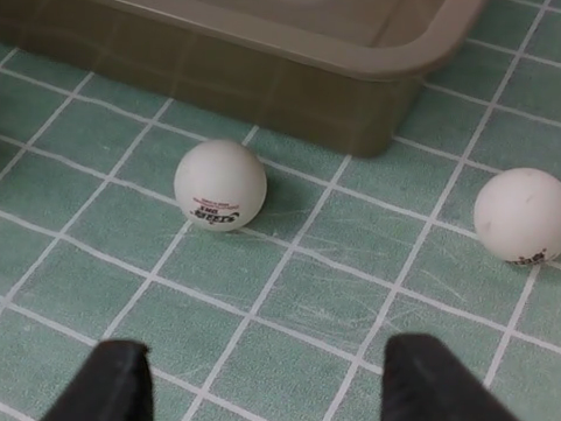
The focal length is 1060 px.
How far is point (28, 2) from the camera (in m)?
0.505
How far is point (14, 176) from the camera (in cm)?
50.0
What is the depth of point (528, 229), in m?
0.422
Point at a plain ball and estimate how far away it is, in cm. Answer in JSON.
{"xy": [525, 203], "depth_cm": 42.2}
